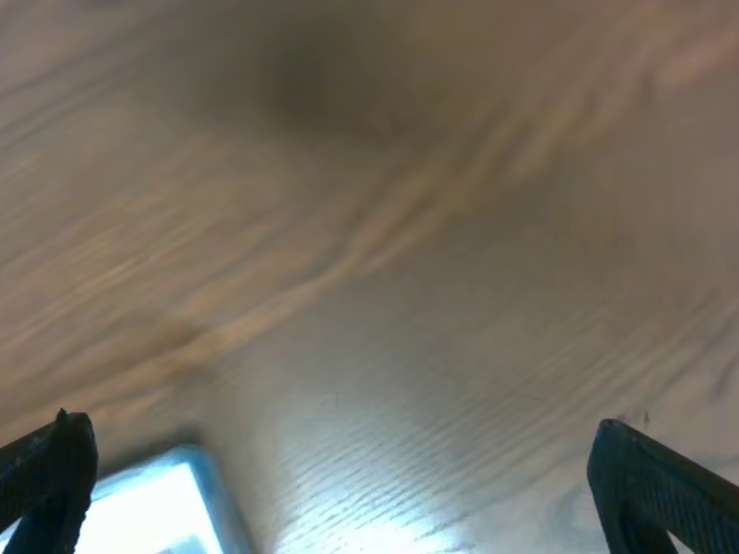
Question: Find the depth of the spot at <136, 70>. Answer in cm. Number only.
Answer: 33.0

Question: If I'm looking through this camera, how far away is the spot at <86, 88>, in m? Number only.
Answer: 0.329

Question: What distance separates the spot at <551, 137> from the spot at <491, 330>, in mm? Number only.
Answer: 130

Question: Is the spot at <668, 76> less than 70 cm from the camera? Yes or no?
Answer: Yes.

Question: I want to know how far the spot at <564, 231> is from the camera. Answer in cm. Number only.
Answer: 32.3

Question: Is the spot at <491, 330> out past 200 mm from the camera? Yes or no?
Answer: Yes.

